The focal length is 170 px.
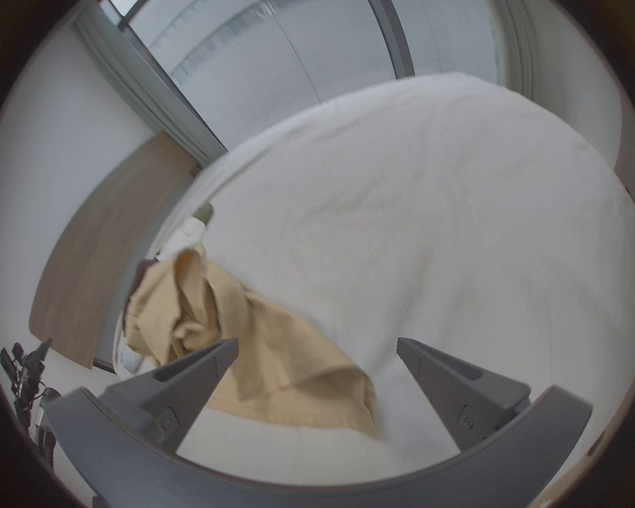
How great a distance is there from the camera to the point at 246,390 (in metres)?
0.161

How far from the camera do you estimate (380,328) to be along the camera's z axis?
0.147 metres

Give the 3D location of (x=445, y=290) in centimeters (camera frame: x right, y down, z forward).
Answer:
(12.1, 3.3, 13.6)

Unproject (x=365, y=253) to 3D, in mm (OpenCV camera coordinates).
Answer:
(57, -2, 194)

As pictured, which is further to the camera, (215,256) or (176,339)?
(215,256)

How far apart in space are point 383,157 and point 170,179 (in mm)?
1317

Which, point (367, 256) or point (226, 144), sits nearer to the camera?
point (367, 256)

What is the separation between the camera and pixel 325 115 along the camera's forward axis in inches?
22.23

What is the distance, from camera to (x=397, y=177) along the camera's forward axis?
9.24 inches

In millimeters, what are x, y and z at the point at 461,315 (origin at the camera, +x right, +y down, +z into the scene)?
(129, 53, 119)

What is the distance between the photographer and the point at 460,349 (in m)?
0.106

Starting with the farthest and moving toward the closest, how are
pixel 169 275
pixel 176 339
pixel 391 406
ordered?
1. pixel 169 275
2. pixel 176 339
3. pixel 391 406

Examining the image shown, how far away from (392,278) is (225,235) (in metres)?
0.361

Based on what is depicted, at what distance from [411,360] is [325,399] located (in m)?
0.099

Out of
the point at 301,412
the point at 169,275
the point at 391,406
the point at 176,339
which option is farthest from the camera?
the point at 169,275

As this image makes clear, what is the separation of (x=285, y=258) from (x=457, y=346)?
0.746 feet

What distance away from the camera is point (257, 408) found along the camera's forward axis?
0.480 ft

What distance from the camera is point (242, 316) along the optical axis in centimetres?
17.1

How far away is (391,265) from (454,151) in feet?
0.807

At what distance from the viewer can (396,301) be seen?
0.153 metres

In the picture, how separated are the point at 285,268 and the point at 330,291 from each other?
0.261 feet

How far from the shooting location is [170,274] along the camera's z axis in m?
0.202

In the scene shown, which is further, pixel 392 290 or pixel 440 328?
pixel 392 290
